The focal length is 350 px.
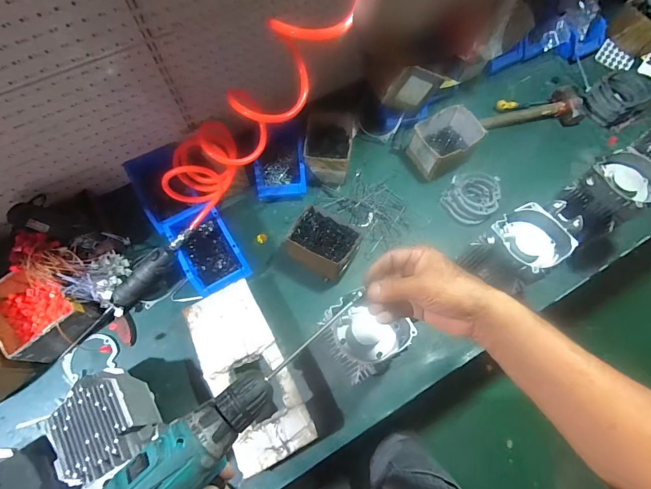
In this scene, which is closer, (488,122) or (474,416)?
(488,122)

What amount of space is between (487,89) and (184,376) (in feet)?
3.516

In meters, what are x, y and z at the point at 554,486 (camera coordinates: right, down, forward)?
(0.819, 0.867, 1.252)

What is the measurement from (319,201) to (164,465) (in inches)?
25.52

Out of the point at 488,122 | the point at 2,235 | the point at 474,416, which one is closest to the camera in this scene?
the point at 2,235

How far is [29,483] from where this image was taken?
0.592 metres

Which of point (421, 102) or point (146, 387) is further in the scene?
point (421, 102)

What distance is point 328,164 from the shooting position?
0.802 m

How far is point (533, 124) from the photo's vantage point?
38.56 inches

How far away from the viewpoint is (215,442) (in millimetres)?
301

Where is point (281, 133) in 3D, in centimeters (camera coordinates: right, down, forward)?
(-11.3, -28.4, 89.5)

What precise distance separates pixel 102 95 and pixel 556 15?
1.148 metres

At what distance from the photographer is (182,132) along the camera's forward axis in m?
0.823

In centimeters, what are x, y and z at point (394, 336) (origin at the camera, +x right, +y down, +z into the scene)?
(11.2, 14.9, 56.5)

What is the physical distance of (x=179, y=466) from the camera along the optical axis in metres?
0.287

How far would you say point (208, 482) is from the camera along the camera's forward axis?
0.315m

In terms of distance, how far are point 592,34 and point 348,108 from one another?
0.761 m

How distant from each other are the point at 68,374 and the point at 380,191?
77.3 cm

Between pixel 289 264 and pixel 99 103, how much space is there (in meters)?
0.489

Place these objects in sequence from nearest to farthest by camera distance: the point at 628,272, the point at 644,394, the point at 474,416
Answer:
1. the point at 644,394
2. the point at 474,416
3. the point at 628,272

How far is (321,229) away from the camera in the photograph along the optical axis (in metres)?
0.746

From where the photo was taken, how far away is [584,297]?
5.573ft
